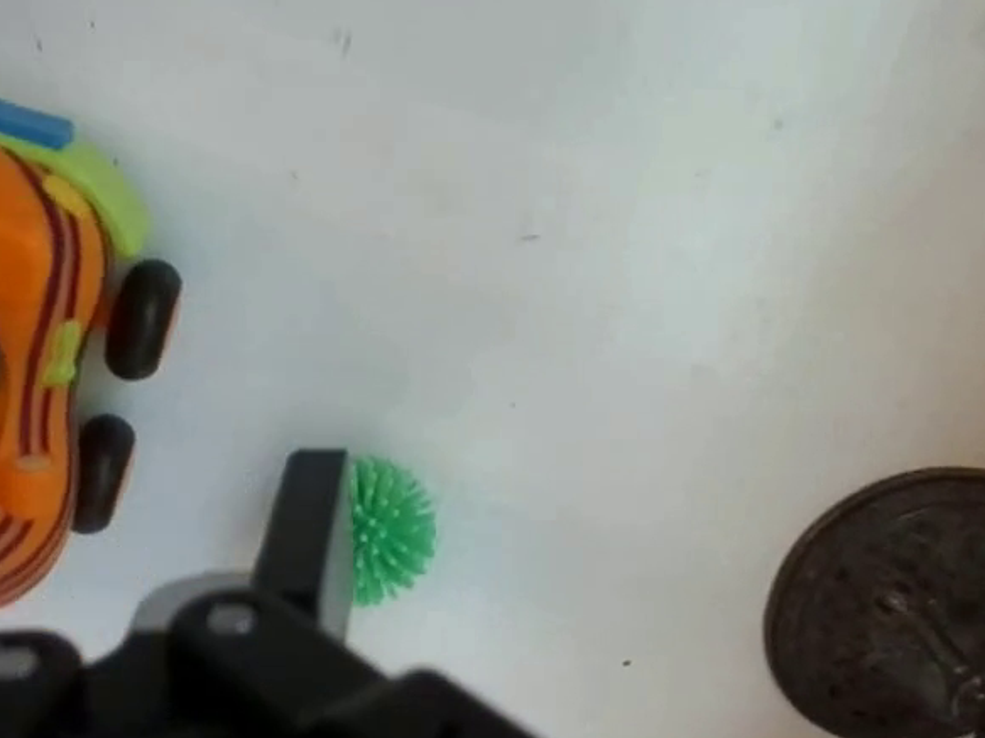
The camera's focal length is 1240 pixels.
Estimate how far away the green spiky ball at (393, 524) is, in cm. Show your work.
Actual span ≈ 3.2 cm
Edge pixels: (393, 463), (393, 596)
Span in pixels = 596 − 463 = 133 px
Distance = focal length × actual span / span in pixels = 1240 × 3.2 / 133 = 29.8 cm
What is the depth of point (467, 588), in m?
0.344
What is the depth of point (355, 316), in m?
0.311
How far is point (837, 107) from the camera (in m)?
0.303
